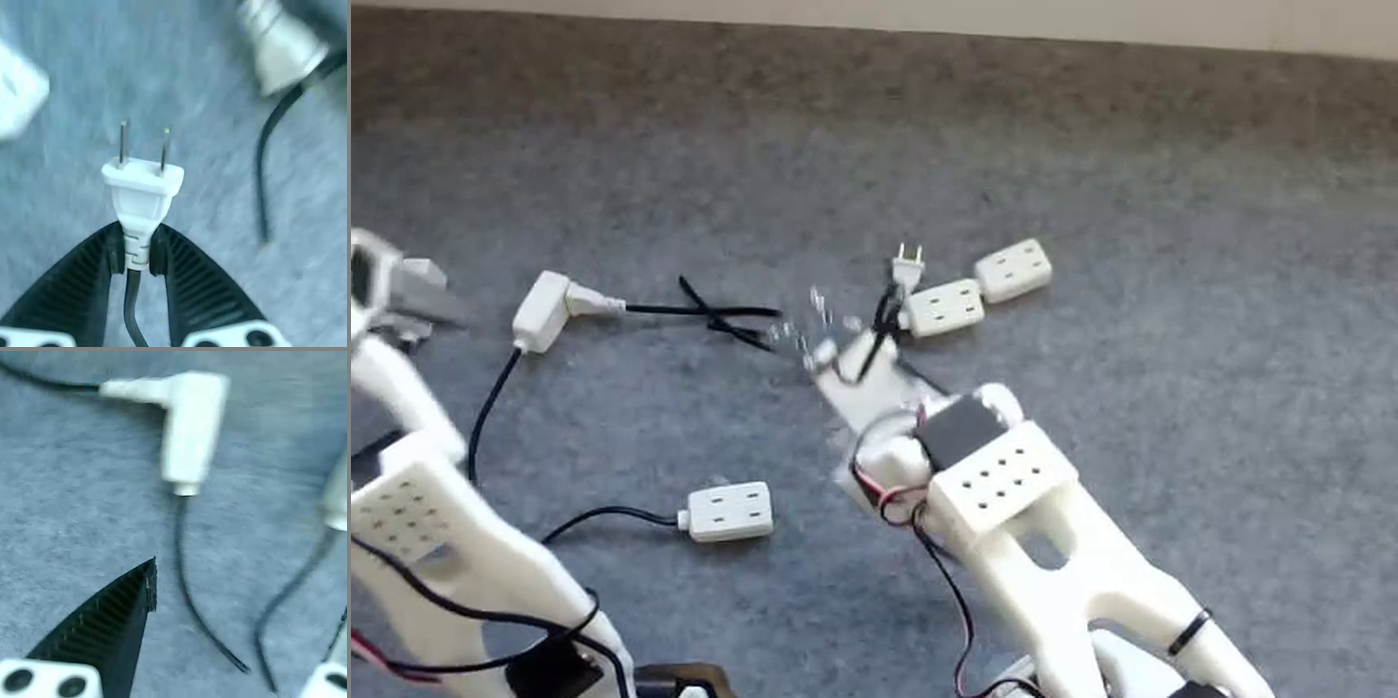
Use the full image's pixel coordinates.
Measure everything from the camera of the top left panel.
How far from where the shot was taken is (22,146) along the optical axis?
0.153 meters

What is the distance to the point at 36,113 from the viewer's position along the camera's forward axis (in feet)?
0.492

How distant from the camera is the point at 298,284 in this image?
184 millimetres

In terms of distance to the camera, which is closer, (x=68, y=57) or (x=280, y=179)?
(x=68, y=57)

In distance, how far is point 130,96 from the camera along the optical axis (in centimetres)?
15.3

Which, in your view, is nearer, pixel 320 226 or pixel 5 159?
pixel 5 159

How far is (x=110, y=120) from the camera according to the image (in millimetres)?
154

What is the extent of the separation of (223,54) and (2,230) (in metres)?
0.137

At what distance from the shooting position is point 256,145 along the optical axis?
0.165 m

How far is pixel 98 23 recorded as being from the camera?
0.473 ft

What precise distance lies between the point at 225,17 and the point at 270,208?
96 mm

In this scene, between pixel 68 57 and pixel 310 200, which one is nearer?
pixel 68 57

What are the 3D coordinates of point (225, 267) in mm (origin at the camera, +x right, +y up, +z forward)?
(28, -51, 178)

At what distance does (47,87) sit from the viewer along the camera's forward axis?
147mm

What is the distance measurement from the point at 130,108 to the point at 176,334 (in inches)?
4.10

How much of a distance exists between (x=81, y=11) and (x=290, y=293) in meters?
0.178

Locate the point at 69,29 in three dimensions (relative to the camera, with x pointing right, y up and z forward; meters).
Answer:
(-0.046, 0.064, 0.144)
